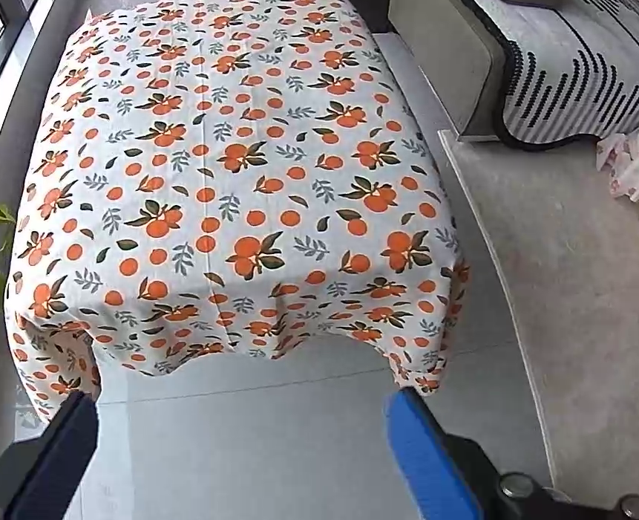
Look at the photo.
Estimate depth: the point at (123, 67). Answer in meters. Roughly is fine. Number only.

0.64

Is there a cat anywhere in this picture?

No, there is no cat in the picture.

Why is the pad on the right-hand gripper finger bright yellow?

It's blue, not yellow.

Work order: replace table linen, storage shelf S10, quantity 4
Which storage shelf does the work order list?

The work order lists storage shelf S10.

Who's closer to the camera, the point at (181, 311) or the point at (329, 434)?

point at (181, 311)

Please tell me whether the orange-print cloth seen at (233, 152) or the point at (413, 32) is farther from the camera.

point at (413, 32)

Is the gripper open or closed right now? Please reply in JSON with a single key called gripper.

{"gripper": "open"}

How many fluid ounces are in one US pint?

16 fluid ounces

